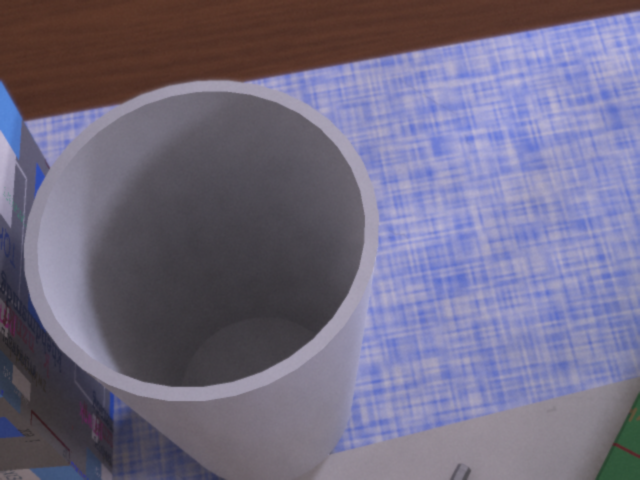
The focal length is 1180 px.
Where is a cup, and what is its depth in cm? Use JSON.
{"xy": [212, 270], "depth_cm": 33.5}
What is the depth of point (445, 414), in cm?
35.0
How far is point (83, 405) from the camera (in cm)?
32.3
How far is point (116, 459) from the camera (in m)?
0.35
